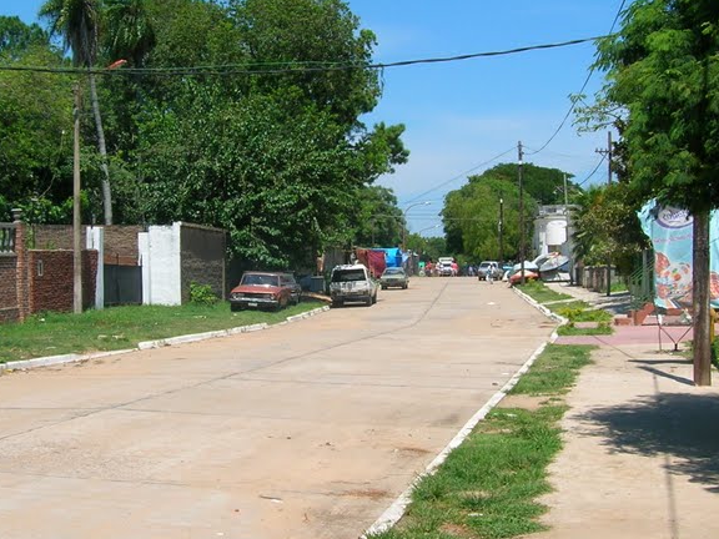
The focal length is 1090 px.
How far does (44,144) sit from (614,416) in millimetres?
30182

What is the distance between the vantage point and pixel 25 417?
1319 cm

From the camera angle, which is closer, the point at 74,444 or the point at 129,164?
the point at 74,444

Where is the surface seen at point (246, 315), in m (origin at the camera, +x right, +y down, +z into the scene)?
(-3.79, 1.52, 36.43)

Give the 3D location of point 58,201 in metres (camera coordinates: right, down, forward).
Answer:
(-14.25, -3.21, 50.96)

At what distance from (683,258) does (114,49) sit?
3303cm

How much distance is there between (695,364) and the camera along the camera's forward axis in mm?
15963

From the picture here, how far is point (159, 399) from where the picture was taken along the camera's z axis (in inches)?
590

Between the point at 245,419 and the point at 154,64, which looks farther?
the point at 154,64

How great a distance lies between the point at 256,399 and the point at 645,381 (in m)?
6.17

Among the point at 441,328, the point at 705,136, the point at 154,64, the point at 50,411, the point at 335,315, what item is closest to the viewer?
the point at 705,136

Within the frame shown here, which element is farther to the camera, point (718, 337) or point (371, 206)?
point (371, 206)

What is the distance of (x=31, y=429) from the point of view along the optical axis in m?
12.2

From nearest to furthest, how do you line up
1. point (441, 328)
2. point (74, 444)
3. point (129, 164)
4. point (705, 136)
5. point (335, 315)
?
point (705, 136) → point (74, 444) → point (441, 328) → point (335, 315) → point (129, 164)

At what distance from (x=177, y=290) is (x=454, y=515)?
1251 inches

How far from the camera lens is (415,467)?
10508 millimetres

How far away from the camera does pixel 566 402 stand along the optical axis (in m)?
14.8

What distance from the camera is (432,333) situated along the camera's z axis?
95.8 ft

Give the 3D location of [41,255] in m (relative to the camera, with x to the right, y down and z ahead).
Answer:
(-8.78, -0.40, 29.82)

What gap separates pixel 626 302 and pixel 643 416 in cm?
3209

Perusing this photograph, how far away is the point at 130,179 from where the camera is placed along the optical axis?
4342 centimetres

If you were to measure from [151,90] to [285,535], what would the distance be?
51.6 m

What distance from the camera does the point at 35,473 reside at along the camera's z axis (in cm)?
971
